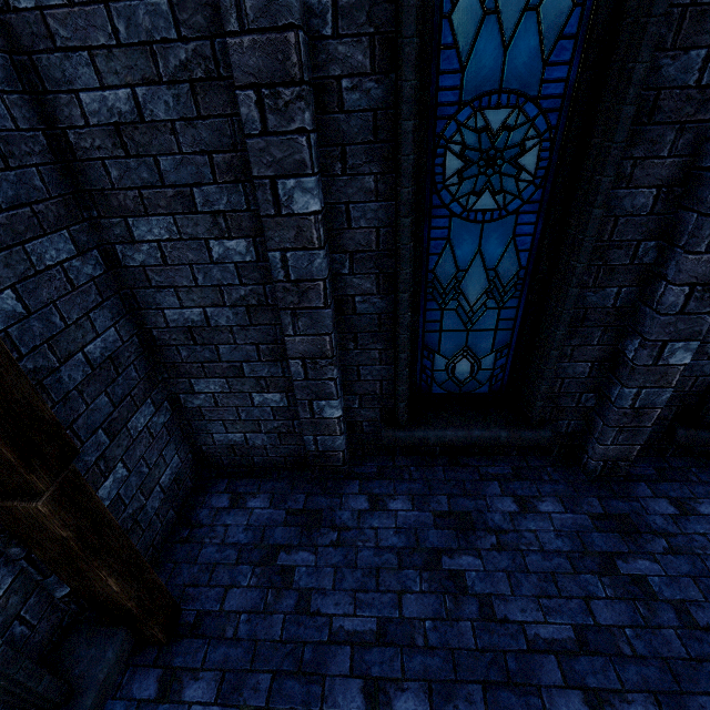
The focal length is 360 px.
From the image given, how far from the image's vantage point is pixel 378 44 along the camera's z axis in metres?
2.17

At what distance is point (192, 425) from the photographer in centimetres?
381

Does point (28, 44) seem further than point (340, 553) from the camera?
No

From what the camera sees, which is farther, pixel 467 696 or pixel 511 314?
pixel 511 314

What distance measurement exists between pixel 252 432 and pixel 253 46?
3.20 m

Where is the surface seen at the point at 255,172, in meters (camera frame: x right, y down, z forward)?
(-0.66, -1.21, 2.35)

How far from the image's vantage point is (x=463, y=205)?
9.41 ft

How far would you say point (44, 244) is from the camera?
2270mm

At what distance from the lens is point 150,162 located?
2.41m

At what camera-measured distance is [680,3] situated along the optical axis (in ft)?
6.57

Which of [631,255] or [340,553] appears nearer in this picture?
[631,255]

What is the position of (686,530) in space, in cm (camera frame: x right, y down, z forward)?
(307, 163, 329)

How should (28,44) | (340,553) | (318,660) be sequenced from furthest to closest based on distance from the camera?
(340,553) > (318,660) > (28,44)

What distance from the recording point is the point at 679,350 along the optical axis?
292 centimetres

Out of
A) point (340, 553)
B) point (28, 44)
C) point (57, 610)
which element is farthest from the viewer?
point (340, 553)

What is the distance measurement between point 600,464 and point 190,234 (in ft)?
14.6

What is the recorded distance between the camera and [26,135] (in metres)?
2.16

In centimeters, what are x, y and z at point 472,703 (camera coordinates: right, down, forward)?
(80, 237, 242)

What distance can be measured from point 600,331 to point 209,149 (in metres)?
3.45

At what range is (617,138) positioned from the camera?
2.27m

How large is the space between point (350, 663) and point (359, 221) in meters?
3.33

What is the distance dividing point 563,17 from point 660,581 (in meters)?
4.26

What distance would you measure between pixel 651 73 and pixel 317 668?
4568mm
